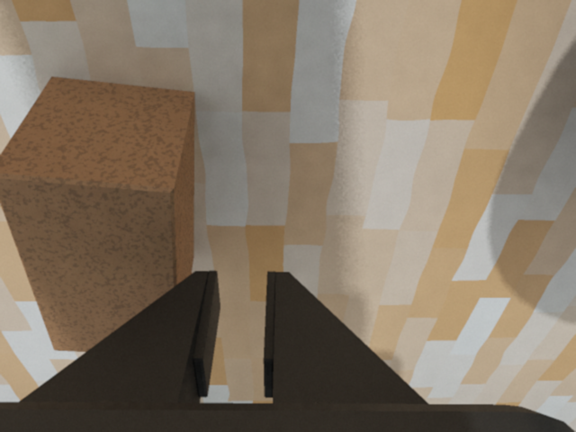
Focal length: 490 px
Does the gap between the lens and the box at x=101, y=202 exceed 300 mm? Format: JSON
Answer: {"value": false}
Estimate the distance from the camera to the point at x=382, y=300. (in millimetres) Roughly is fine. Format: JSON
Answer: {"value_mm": 217}
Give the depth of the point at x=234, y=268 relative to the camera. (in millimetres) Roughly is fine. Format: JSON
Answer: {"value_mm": 199}
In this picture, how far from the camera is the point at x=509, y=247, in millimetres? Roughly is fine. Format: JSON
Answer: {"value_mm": 194}
